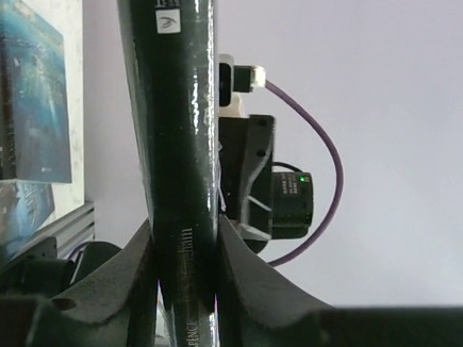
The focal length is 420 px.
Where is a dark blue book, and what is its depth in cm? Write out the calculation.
Position in the image: (25, 47)
Opposite edges: (20, 0), (33, 180)
Size in pixels = sqrt((33 - 20)^2 + (180 - 0)^2) = 180 px
Real size ≈ 21.4 cm
Depth = focal length * real size / size in pixels = 420 * 21.4 / 180 = 49.9 cm
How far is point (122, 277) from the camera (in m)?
0.09
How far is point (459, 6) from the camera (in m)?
0.74
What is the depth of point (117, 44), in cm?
79.4
